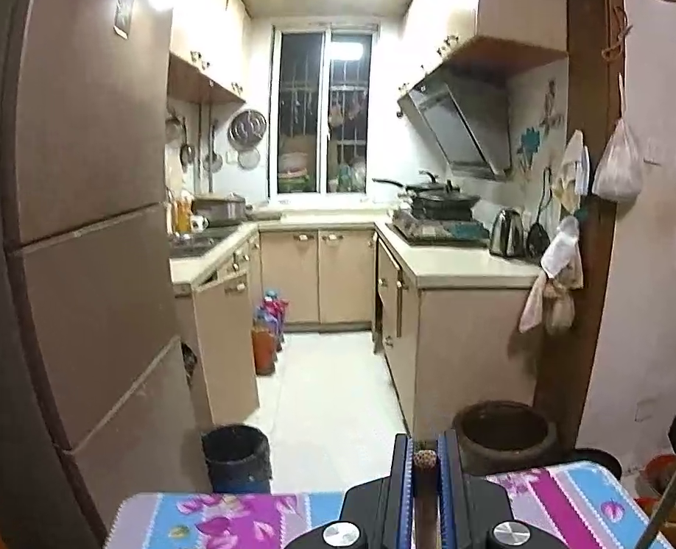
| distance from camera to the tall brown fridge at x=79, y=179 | 2 ft |
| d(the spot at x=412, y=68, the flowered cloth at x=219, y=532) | 8 ft |
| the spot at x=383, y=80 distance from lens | 11 ft |
